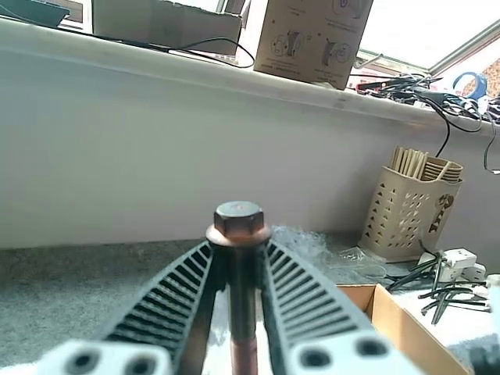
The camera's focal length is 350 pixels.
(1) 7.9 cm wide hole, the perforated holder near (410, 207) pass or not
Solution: No.
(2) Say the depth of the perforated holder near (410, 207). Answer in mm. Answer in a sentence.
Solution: The camera is separated from the perforated holder near (410, 207) by 597 mm.
